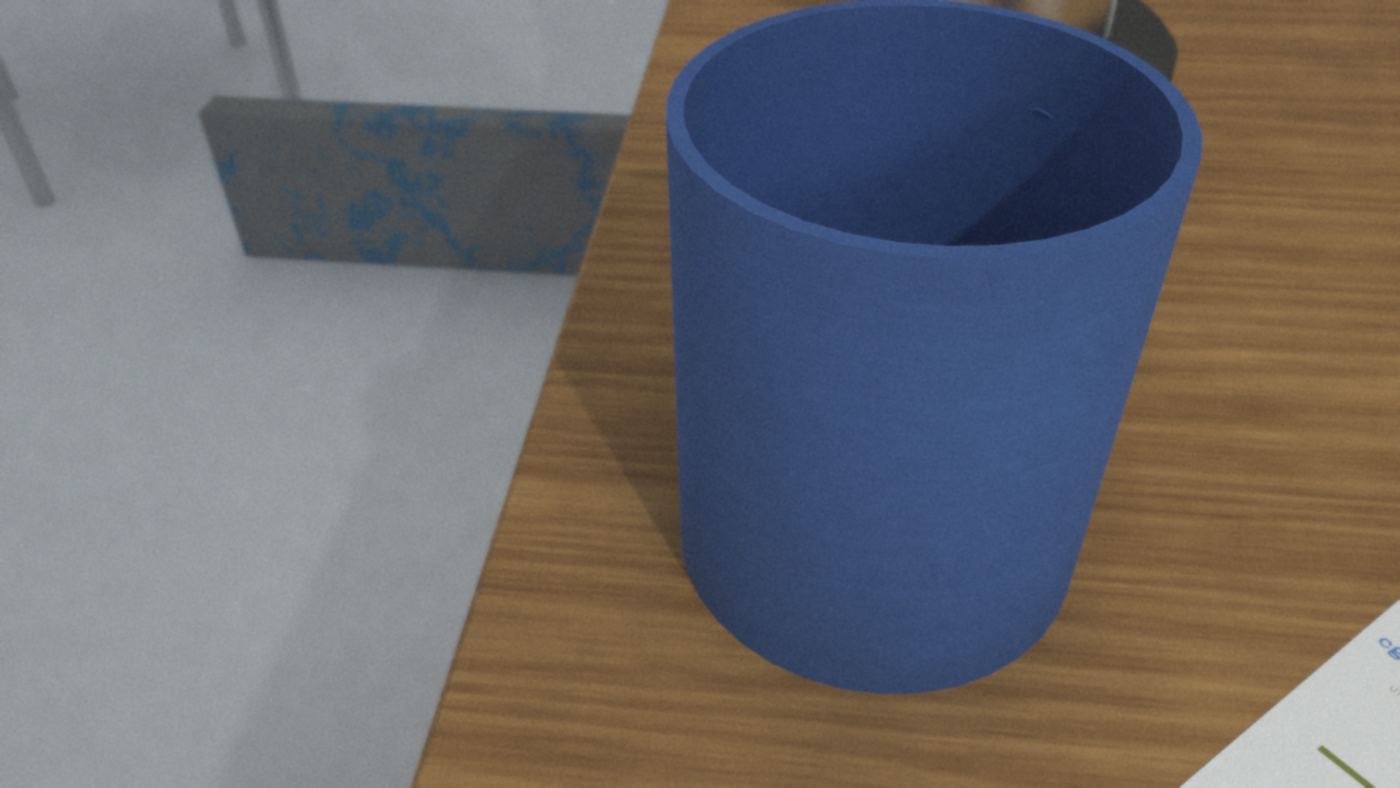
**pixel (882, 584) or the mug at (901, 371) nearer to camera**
the mug at (901, 371)

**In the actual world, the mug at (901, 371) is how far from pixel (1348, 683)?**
12.9 cm

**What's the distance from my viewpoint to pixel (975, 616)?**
21.9 cm

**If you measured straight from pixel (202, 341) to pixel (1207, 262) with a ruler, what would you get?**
136.0 cm

